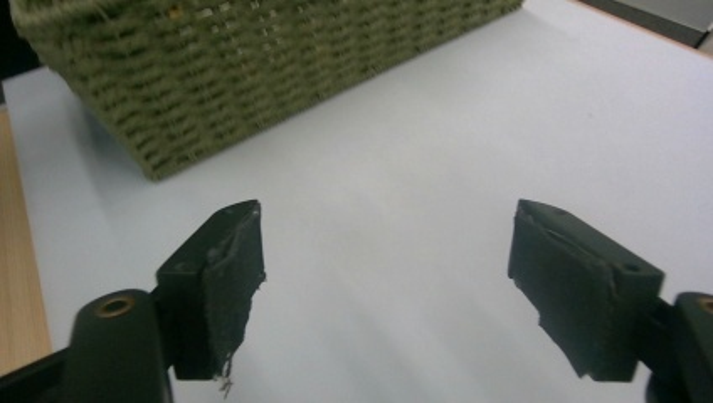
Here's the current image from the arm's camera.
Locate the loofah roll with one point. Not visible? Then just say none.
none

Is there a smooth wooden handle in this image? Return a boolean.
false

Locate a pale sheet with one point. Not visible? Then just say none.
(438, 158)

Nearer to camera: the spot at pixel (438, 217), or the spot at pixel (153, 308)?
the spot at pixel (153, 308)

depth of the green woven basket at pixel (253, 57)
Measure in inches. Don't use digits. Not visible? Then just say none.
nine inches

